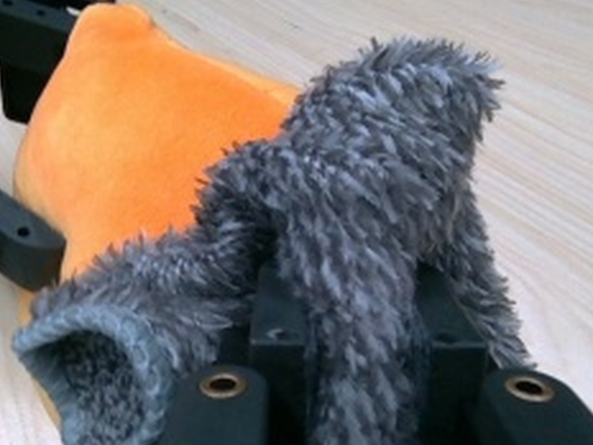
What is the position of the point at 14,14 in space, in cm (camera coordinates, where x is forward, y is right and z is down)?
(17.5, -8.8, -6.5)

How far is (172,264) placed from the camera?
93 mm

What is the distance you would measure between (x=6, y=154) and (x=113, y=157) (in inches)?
9.98

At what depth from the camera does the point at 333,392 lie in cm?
7.4

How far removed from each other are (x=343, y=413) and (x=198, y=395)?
0.019 m

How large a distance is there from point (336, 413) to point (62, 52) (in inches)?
6.19

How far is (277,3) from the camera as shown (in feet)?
1.528

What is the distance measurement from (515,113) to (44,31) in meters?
0.259

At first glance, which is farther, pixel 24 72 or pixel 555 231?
pixel 555 231

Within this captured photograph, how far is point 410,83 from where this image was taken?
0.289ft

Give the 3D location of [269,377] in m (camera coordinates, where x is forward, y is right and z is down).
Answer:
(0.071, -0.004, 0.020)

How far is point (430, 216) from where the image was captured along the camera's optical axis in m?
0.086

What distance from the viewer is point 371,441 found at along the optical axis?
70 mm

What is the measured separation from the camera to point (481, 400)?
2.69 inches

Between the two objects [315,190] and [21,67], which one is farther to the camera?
[21,67]

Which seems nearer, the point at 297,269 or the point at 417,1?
the point at 297,269

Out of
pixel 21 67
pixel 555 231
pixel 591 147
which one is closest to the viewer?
pixel 21 67

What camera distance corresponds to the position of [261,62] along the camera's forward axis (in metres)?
0.398

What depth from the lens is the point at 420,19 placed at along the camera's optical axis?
426 millimetres

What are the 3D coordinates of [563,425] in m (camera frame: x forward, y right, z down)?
(0.062, 0.030, 0.023)

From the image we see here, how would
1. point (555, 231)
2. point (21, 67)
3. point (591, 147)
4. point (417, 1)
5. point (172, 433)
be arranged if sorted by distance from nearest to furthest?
1. point (172, 433)
2. point (21, 67)
3. point (555, 231)
4. point (591, 147)
5. point (417, 1)

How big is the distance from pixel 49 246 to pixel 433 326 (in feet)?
0.329
